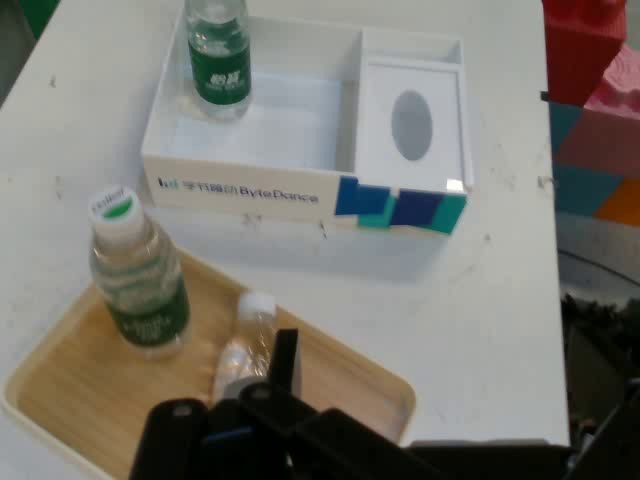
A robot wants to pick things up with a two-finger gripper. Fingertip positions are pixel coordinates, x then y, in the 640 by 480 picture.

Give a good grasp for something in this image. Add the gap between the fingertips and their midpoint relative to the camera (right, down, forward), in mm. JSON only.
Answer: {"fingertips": [[79, 260], [172, 226]], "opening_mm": 62, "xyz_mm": [-127, 2, 398]}

